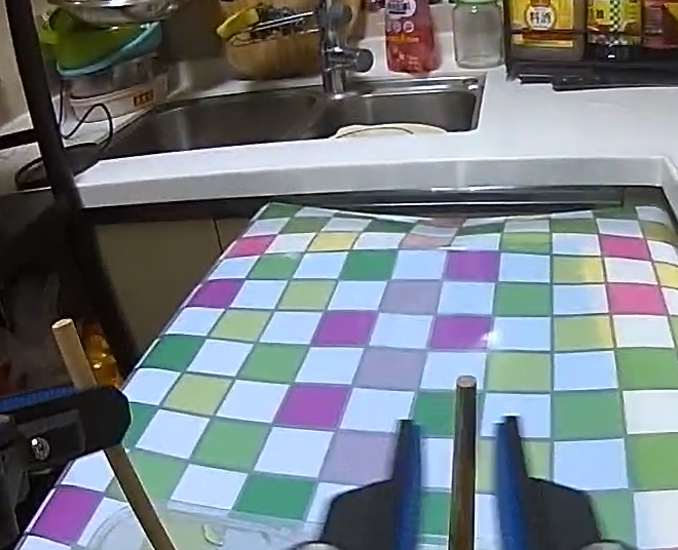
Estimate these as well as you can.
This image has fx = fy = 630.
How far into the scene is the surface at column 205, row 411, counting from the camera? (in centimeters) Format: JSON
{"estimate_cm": 47.8}
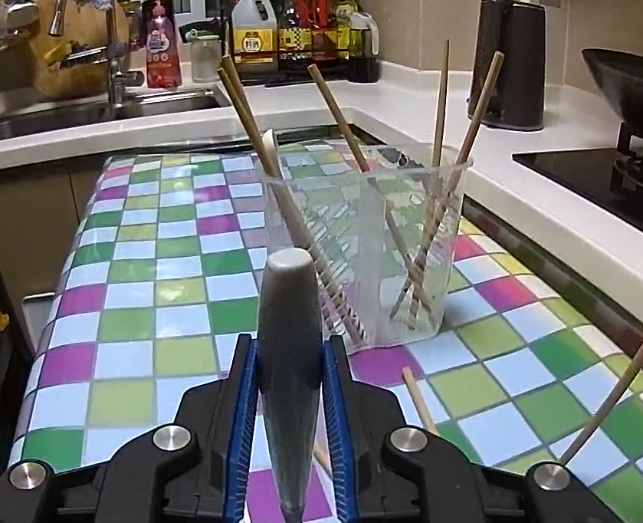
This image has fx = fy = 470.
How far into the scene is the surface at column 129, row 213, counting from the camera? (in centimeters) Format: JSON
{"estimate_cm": 58.8}
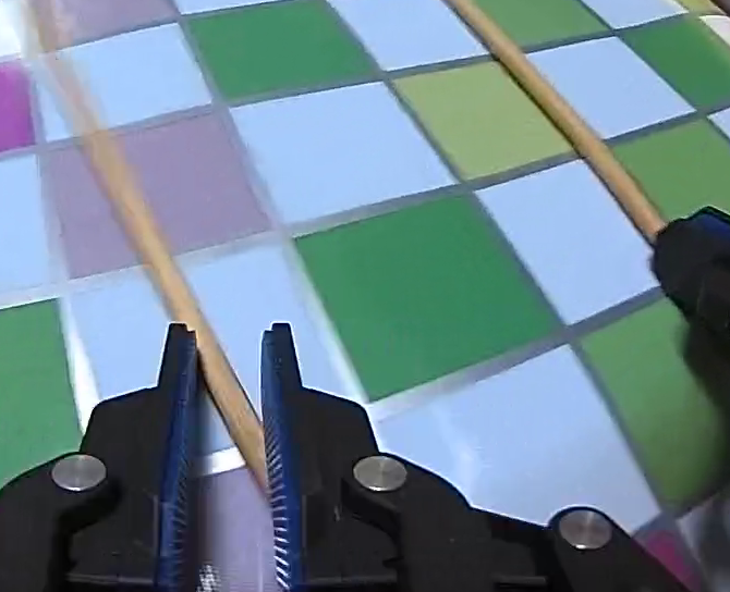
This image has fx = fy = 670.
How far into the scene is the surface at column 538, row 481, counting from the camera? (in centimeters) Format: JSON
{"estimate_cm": 12.7}
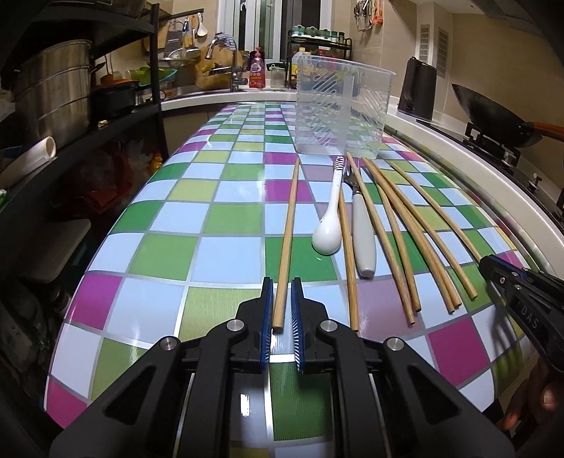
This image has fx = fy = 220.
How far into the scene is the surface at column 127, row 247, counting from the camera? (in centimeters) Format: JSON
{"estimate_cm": 14.6}
